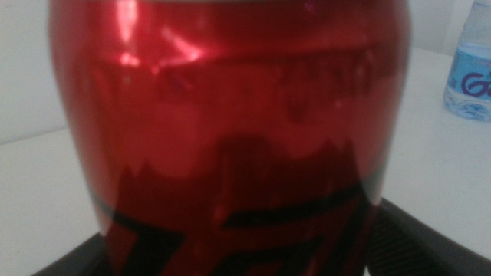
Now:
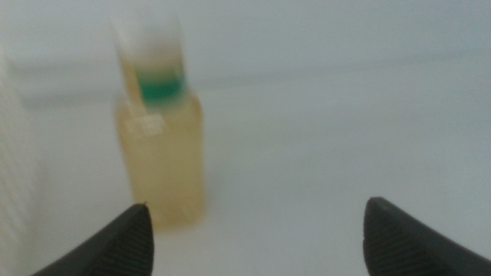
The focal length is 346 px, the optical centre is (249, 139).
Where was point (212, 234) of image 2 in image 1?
out of view
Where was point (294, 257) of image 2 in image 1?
out of view
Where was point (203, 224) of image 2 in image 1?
out of view
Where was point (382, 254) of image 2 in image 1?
on the gripper
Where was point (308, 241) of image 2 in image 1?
out of view
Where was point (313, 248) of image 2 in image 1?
out of view
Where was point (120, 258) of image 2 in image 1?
on the gripper
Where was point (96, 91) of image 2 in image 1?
out of view
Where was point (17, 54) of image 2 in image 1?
out of view
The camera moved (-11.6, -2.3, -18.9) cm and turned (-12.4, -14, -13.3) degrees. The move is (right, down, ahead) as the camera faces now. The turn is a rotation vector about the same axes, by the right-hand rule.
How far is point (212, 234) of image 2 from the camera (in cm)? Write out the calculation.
Same point in image 1: out of view, so can't triangulate
Estimated depth ≈ 32.7 cm
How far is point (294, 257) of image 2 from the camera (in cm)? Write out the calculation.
Same point in image 1: out of view, so can't triangulate
Estimated depth ≈ 31.3 cm
